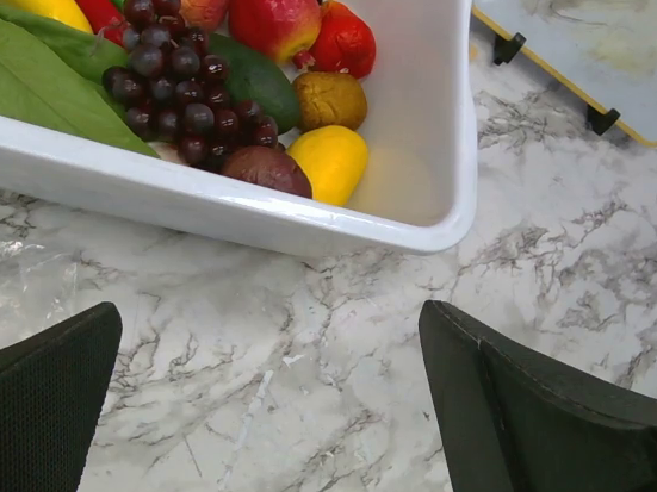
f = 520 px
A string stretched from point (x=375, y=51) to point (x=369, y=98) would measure 39 millimetres.
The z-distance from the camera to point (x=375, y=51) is 448 millimetres.
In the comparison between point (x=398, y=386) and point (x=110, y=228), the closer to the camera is point (x=110, y=228).
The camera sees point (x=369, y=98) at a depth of 453 millimetres.
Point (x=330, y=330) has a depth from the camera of 418 millimetres.
